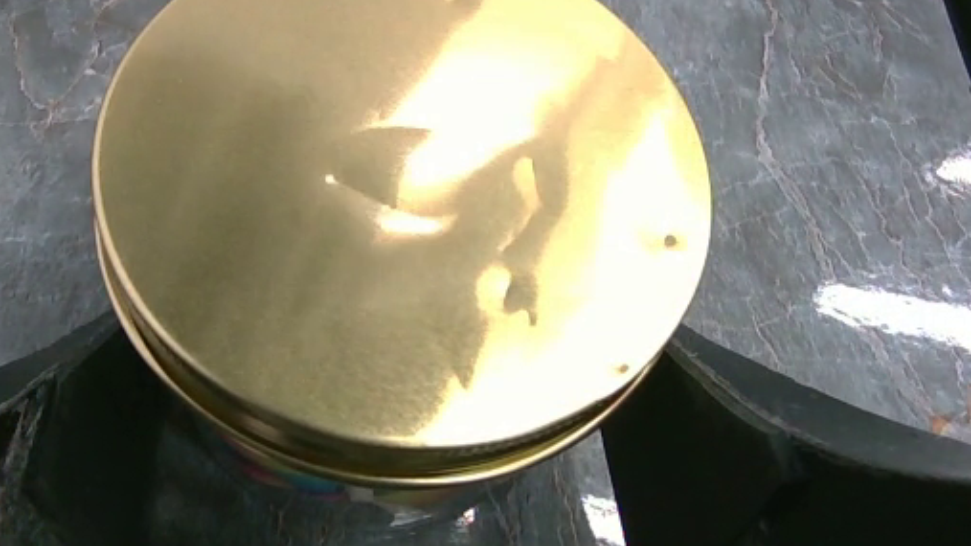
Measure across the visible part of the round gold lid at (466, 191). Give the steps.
True span ≈ 7.8 cm
Edges: (95, 178), (710, 201)
Apparent span = √((710 - 95)² + (201 - 178)²) = 615 px
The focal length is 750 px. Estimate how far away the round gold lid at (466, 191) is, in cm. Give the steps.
Depth = focal length × true span / apparent span = 750 × 7.8 / 615 = 9.5 cm
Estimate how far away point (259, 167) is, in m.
0.092
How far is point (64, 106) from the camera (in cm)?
17.7
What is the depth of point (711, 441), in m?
0.091
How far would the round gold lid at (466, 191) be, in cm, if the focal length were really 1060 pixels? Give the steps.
Depth = focal length × true span / apparent span = 1060 × 7.8 / 615 = 13.4 cm
